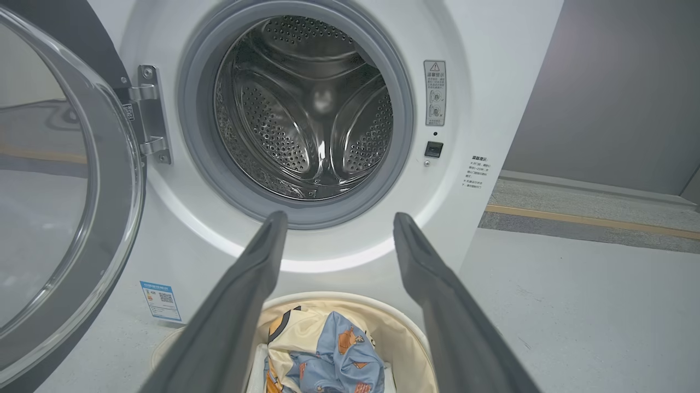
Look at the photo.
closest to cam between the spot at (523, 258) and the spot at (537, 230)? -> the spot at (523, 258)
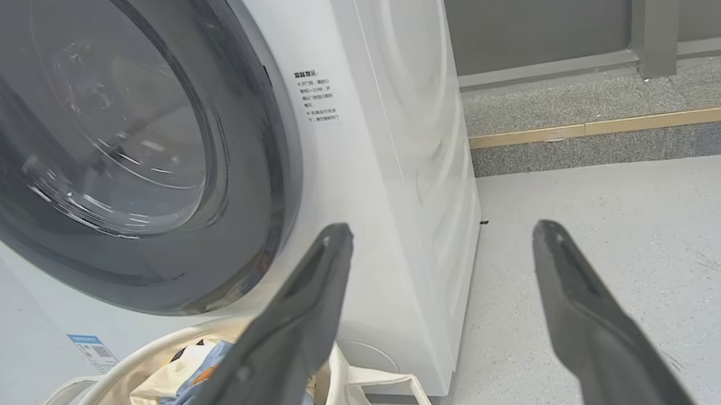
closest to cam between the spot at (582, 216) and the spot at (318, 324)? -> the spot at (318, 324)
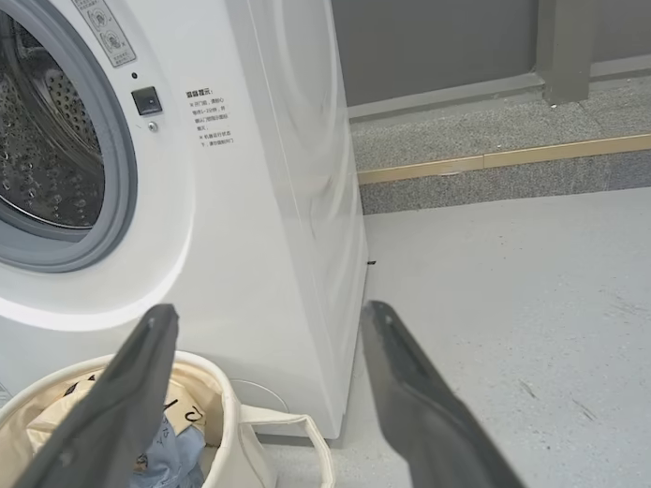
closest to cam between the spot at (411, 423) and the spot at (38, 1)? -> the spot at (411, 423)
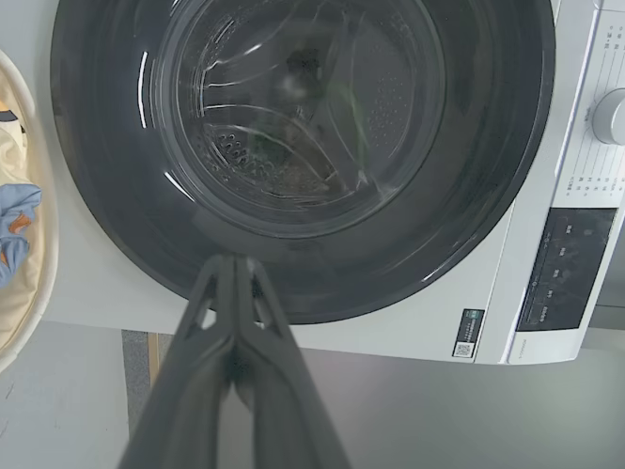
closest to cam between the spot at (610, 154) and the spot at (134, 339)? -> the spot at (610, 154)
